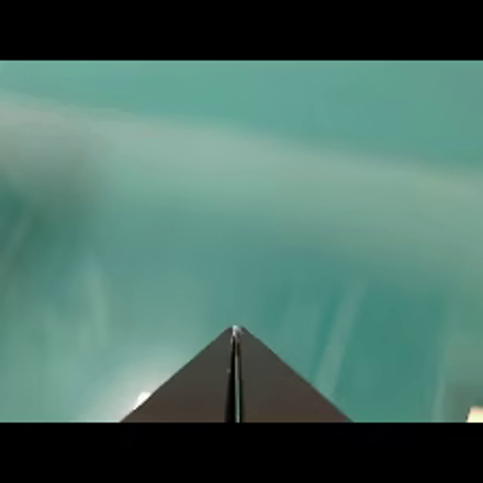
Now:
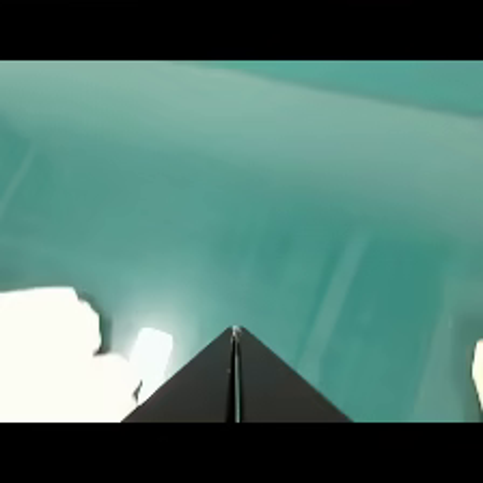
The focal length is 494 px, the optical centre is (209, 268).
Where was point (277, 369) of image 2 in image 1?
on the gripper
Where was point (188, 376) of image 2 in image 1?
on the gripper
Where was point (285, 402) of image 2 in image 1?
on the gripper
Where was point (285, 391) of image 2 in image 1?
on the gripper
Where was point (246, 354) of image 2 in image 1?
on the gripper
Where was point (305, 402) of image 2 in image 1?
on the gripper
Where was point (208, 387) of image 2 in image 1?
on the gripper
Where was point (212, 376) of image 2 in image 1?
on the gripper
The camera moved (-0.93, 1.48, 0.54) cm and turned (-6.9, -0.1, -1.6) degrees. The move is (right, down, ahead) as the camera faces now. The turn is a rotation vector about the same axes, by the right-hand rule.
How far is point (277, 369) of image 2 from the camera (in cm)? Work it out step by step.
In image 1: it moves with the camera, so can't triangulate
Estimated depth ≈ 13.1 cm
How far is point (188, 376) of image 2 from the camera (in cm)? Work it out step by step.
In image 1: it moves with the camera, so can't triangulate
Estimated depth ≈ 12.6 cm
